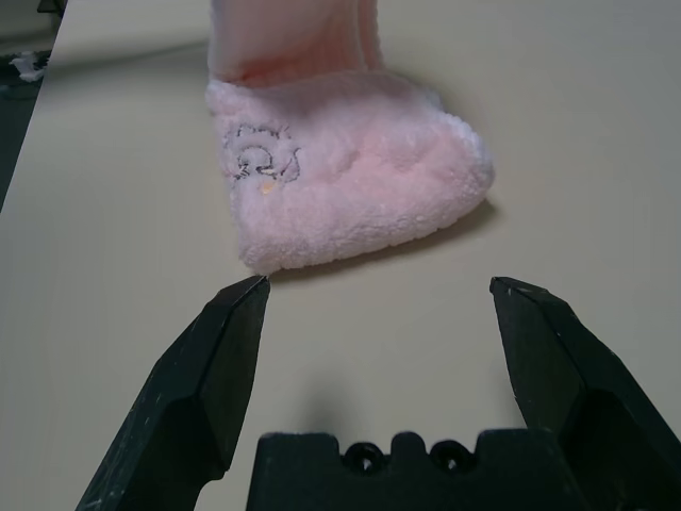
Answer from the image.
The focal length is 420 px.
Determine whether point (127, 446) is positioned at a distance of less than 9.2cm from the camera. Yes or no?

yes

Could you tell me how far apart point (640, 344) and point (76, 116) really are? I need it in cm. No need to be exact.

It's about 36cm.

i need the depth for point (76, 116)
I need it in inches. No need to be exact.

It's 11in away.

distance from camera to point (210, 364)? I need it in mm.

Roughly 83mm from the viewpoint.

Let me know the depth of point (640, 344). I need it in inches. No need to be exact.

Estimated at 7in.

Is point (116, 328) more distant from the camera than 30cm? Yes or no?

no

